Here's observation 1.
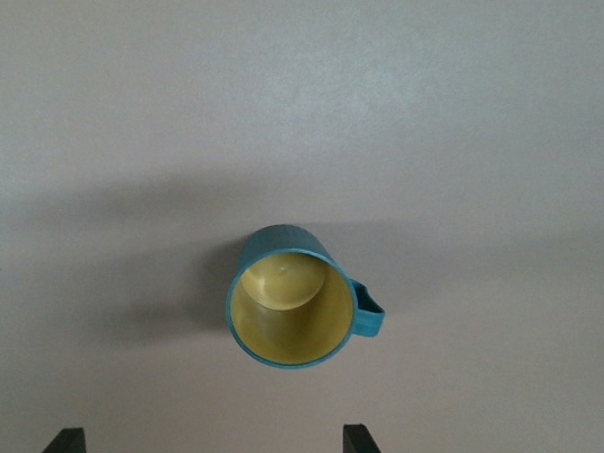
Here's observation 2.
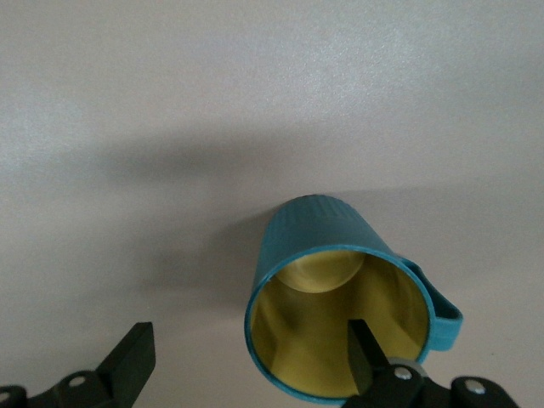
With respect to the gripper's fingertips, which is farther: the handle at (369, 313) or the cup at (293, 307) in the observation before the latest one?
The cup.

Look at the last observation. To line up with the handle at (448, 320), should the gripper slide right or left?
Right.

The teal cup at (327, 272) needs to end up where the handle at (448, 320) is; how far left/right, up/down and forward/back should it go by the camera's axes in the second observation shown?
Right: 42 mm; down: 6 mm; back: 80 mm.

